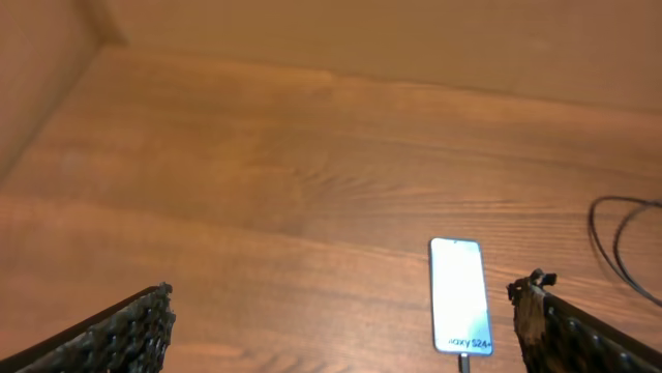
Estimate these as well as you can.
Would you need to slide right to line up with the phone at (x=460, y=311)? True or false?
True
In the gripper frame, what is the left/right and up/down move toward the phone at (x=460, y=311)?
17.8 centimetres right and 28.5 centimetres down
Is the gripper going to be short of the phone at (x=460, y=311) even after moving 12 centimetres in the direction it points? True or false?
True
